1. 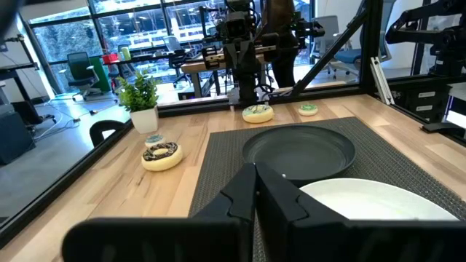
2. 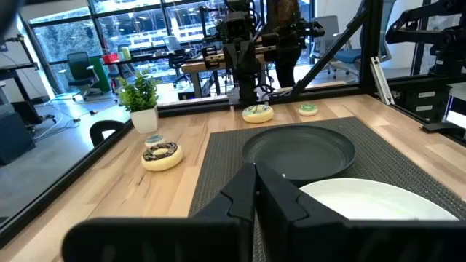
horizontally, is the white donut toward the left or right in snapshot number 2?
left
